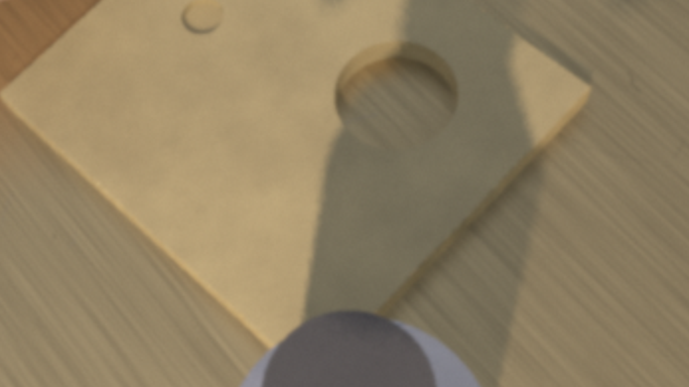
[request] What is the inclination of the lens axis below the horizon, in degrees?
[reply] 66
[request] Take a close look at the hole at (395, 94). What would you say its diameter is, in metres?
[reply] 0.043
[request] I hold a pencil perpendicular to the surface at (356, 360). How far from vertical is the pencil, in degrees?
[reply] 0
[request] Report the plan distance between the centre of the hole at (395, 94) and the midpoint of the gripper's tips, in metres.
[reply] 0.170
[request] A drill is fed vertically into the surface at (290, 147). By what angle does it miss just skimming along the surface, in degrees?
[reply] 90
